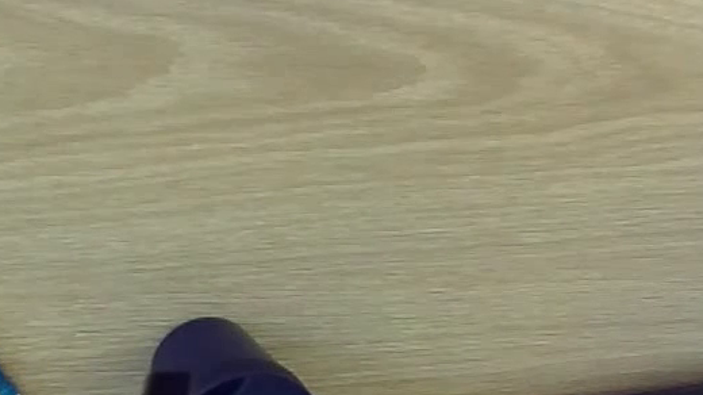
How far from the camera would you say the spot at (122, 39) is? Tell me briefly.
The distance between the lens and the spot at (122, 39) is 44.1cm.
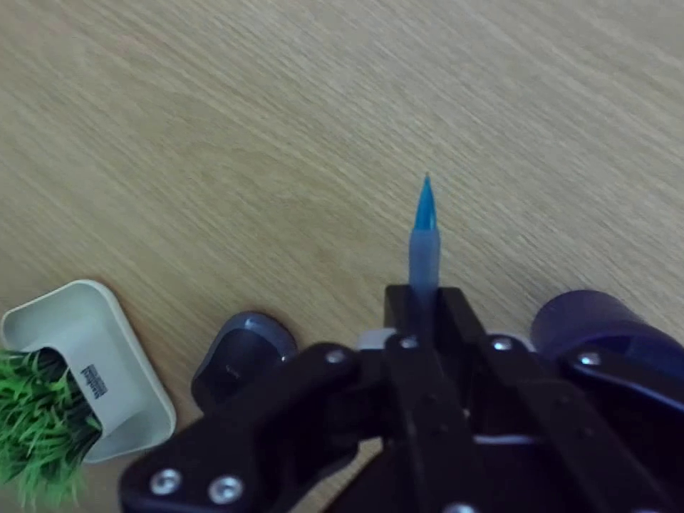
How far from the camera would you say the pen at (425, 254) is? Tell me briefly.
The distance between the lens and the pen at (425, 254) is 15.8cm.
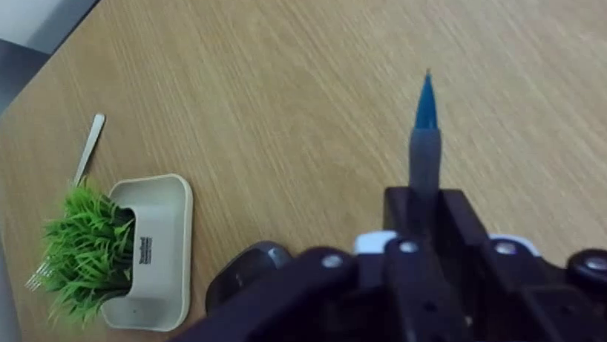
How far from the camera would you say the pen at (425, 149) is? Tell me briefly.
The distance between the lens and the pen at (425, 149) is 15.3cm.
